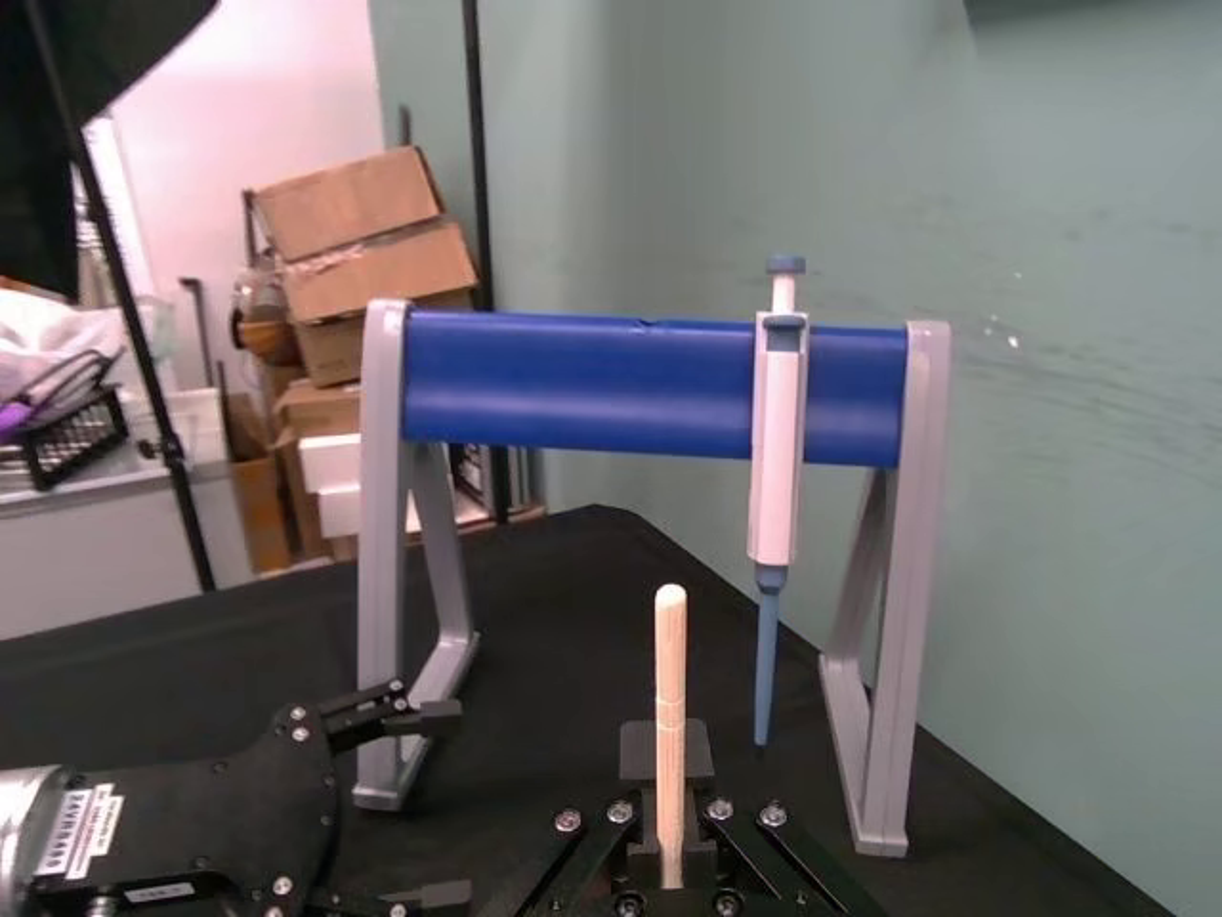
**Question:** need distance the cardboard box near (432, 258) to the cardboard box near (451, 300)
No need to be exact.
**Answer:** 10 cm.

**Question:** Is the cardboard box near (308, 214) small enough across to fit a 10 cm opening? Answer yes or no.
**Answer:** No.

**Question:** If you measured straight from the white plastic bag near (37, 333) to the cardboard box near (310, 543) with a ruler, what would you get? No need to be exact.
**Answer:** 86 cm.

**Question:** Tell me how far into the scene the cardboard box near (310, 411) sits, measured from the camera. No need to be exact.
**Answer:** 160 cm.

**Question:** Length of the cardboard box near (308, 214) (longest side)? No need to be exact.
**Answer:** 35 cm.

